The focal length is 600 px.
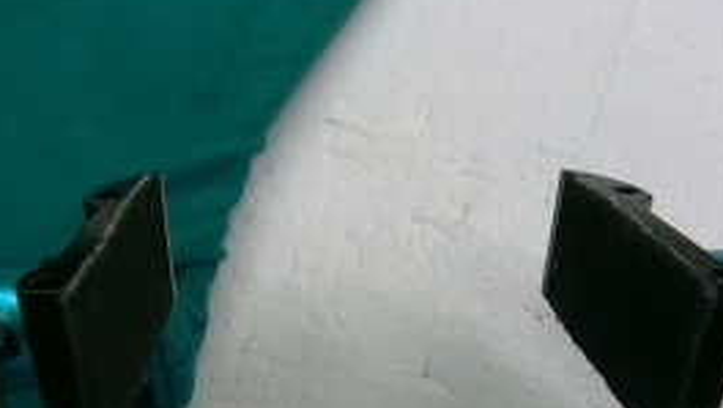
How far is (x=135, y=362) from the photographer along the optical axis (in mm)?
85

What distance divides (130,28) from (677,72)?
161mm

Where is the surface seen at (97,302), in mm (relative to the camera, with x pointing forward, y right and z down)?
(75, -35, 13)

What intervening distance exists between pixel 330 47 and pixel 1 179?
99 millimetres

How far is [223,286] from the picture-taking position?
13.2cm

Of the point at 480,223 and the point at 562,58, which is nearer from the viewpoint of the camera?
the point at 480,223

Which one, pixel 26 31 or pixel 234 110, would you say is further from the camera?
pixel 26 31

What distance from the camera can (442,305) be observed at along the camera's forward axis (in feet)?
0.426

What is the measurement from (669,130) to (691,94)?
0.056 feet

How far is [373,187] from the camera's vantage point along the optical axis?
0.150 metres

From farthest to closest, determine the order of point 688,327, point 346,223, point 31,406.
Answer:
point 346,223 → point 31,406 → point 688,327

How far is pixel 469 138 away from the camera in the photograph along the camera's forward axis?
161mm

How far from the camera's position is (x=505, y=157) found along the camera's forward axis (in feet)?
0.516

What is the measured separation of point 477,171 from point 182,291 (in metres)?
0.078

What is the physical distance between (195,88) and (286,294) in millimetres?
68

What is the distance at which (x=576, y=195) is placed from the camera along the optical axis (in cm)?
9.8

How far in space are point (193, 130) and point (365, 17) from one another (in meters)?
0.072

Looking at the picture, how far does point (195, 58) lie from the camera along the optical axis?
6.70 inches

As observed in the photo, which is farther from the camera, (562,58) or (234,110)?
(562,58)

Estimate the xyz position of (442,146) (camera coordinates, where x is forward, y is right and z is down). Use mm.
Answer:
(159, 21, -15)

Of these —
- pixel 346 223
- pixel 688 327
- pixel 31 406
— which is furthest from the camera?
pixel 346 223

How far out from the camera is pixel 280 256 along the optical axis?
13.7cm

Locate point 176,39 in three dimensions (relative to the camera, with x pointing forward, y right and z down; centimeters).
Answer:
(17.6, -5.5, -4.9)
